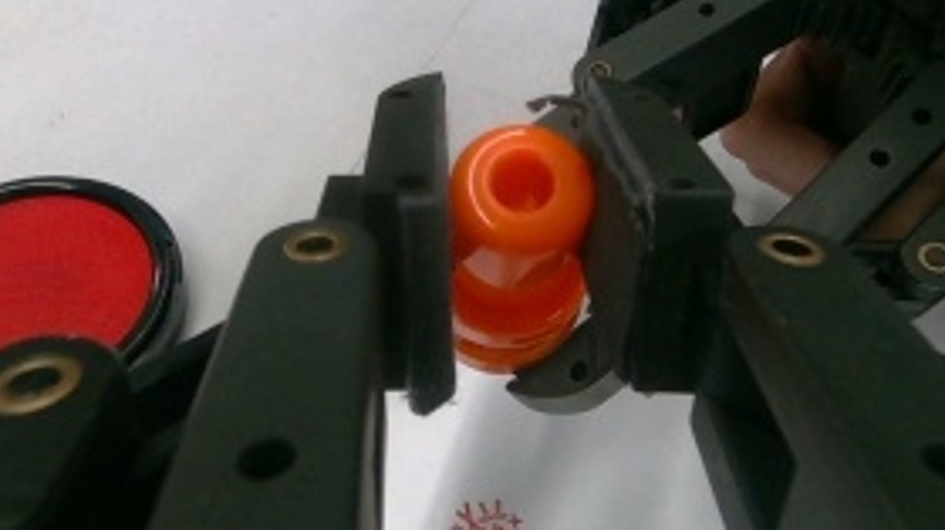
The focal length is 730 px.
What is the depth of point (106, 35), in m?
0.249
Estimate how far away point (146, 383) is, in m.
0.072
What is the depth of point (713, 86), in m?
0.146
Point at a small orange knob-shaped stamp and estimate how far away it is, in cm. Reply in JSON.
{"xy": [518, 170], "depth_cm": 10.3}
